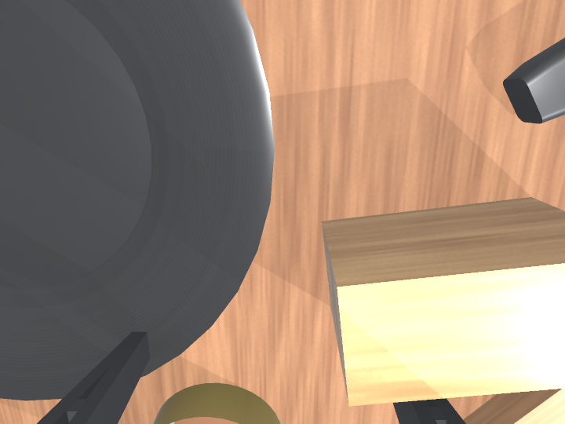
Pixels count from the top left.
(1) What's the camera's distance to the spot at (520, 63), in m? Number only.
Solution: 0.10
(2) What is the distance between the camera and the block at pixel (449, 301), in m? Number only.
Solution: 0.08
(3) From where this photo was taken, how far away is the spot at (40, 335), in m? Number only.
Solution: 0.12
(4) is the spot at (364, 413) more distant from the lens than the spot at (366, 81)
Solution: yep
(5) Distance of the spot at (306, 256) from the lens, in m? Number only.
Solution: 0.12
